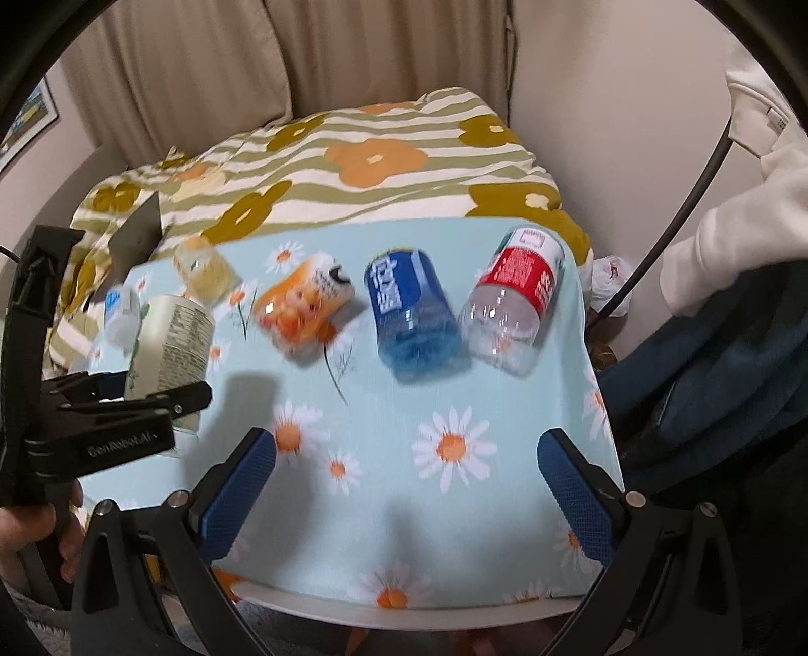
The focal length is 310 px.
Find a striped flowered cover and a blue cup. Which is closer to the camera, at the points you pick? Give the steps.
Striped flowered cover: pixel (329, 167), depth ≈ 73.8 cm
Blue cup: pixel (409, 313), depth ≈ 22.0 cm
Compare the depths: 22.0 < 73.8
Closer to the camera: blue cup
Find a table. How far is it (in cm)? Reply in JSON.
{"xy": [384, 535], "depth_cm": 19.9}
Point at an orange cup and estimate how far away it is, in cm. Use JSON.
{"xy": [303, 313], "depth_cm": 24.8}
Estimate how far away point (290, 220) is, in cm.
63.4
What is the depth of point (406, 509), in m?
0.209
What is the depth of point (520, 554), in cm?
18.0
